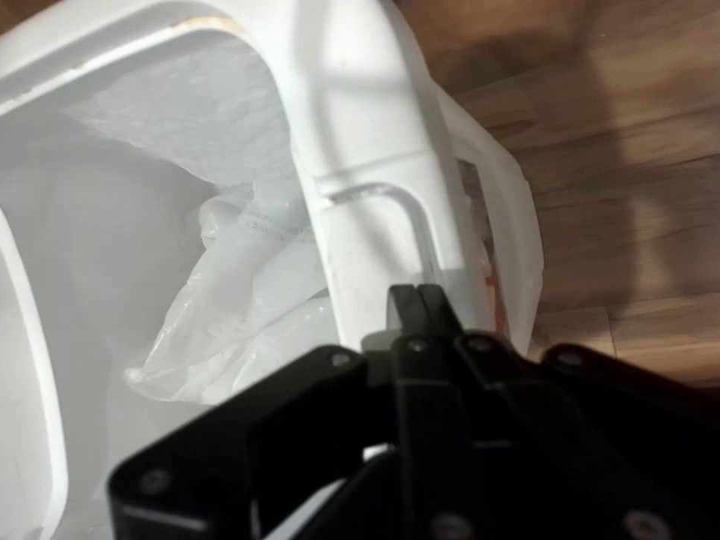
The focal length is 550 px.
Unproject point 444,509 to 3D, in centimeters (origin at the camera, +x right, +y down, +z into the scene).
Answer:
(1.1, 3.1, 7.2)

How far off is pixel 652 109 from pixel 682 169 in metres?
0.07

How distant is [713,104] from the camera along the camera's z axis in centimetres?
59.8

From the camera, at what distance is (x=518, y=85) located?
65.7 cm

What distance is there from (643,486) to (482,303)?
95 millimetres

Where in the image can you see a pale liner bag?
[256, 292]

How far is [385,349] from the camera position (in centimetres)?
14.5

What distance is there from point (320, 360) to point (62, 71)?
0.20m

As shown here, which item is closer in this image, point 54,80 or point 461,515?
point 461,515

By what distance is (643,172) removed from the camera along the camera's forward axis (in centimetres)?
62.4

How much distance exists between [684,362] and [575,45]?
36.9cm

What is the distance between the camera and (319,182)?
18.1 cm

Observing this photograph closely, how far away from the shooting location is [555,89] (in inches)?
25.30

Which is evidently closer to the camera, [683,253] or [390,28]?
[390,28]

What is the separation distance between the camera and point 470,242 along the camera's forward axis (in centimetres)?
17.3

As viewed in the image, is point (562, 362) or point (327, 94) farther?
point (327, 94)

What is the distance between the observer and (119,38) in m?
0.22

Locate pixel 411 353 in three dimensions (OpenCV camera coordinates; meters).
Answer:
(0.011, 0.019, 0.125)
